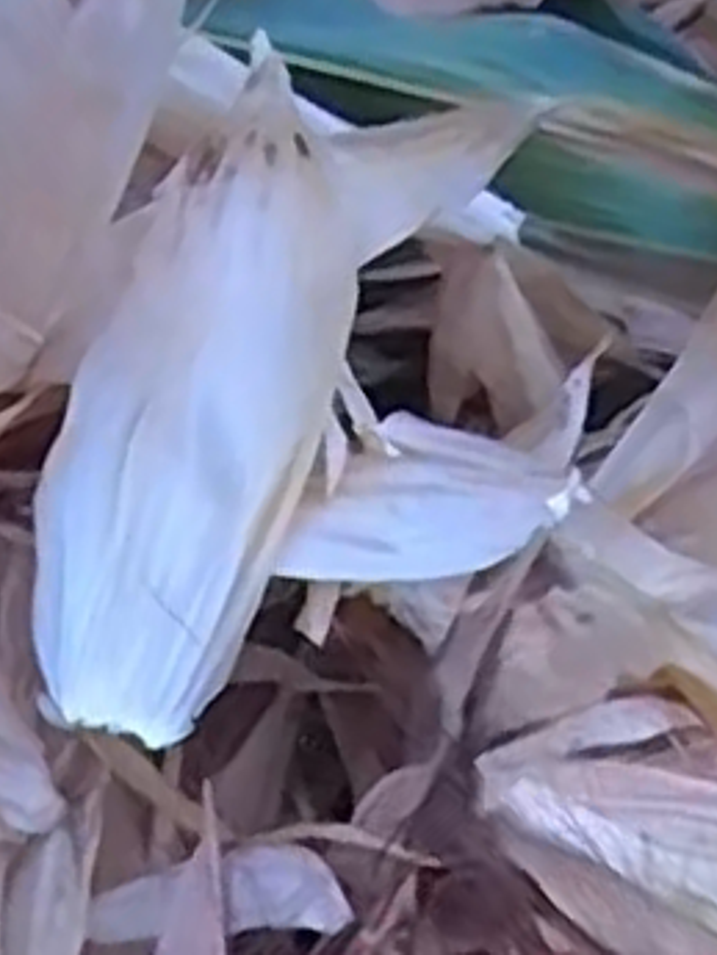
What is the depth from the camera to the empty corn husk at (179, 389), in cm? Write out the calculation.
Opposite edges: (295, 96), (58, 719)
Physical span across the line of sight ≈ 22.4 cm
Span in pixels = √((295 - 58)² + (719 - 96)²) = 667 px
Focal length ≈ 1600 px
Distance from the camera = focal length · physical span / span in pixels = 1600 · 22.4 / 667 = 53.7 cm
